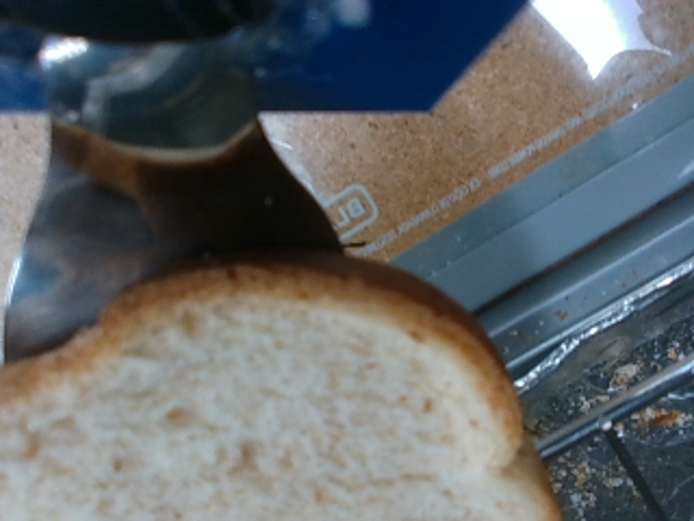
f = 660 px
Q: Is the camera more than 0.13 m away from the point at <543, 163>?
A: yes
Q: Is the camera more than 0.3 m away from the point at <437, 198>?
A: no
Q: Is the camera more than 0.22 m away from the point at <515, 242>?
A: no
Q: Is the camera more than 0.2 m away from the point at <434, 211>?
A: no
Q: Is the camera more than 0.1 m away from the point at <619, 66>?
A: yes
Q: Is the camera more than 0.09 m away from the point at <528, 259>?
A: yes
